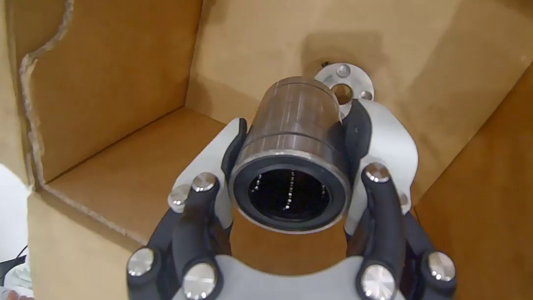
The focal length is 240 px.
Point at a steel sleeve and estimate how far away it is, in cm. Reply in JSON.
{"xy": [292, 159], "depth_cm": 8.6}
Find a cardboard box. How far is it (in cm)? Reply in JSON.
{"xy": [115, 32], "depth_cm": 14.6}
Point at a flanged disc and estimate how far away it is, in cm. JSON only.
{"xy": [344, 79], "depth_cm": 20.0}
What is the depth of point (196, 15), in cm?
21.9
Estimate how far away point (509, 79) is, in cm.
18.9
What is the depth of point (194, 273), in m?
0.057
